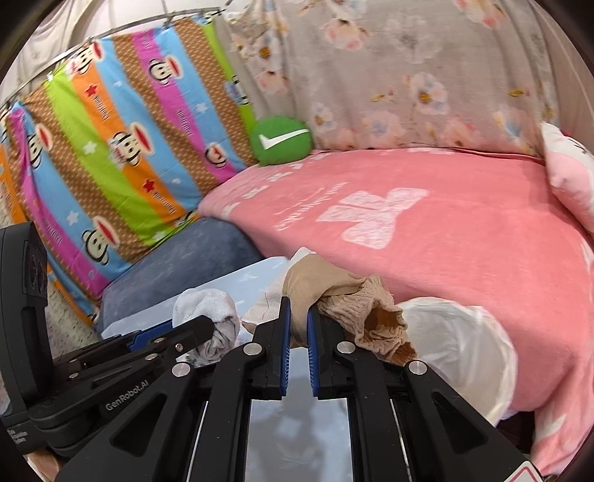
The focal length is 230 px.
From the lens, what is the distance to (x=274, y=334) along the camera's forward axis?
0.09 meters

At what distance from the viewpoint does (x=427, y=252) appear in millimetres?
374

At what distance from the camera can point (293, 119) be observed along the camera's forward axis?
1191mm

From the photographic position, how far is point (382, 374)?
6.2 cm

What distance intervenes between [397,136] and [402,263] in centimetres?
73.9

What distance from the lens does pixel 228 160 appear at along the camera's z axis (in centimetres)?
115.8

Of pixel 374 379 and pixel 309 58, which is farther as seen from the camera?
pixel 309 58

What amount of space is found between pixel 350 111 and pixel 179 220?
99.4 centimetres

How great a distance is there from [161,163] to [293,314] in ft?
3.63

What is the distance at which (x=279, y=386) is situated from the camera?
63mm

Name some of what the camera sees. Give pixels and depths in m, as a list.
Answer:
- white-lined bin (464, 356): 0.295 m
- crumpled tan stocking (333, 292): 0.111 m
- pink blanket (426, 230): 0.420 m

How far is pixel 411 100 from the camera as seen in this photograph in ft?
2.19

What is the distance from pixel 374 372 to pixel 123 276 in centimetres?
118.7

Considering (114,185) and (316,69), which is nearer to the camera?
(114,185)

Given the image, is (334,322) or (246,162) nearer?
(334,322)

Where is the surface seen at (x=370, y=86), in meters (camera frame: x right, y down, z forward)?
(0.296, -0.668, 0.737)

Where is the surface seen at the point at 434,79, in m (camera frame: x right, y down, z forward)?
(0.479, -0.603, 0.535)

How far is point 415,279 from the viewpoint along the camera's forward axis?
1.137 ft
